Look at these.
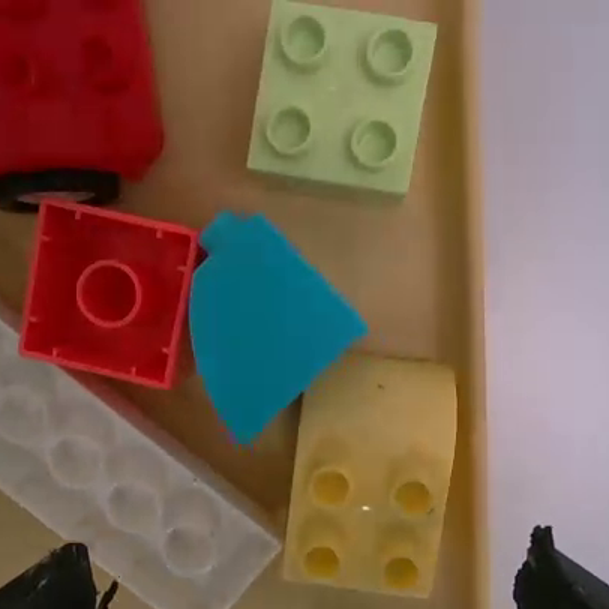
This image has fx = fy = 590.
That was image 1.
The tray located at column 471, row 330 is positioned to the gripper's right.
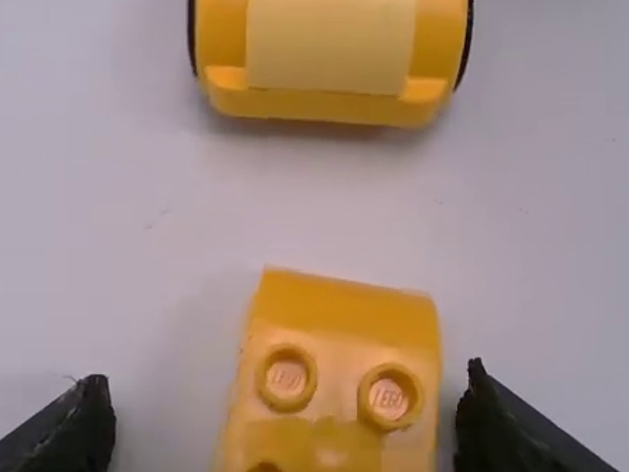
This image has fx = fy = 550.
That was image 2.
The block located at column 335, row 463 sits 0.7 inches from the gripper's fingertips.
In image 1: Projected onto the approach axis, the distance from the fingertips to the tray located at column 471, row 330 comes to 2.1 inches.
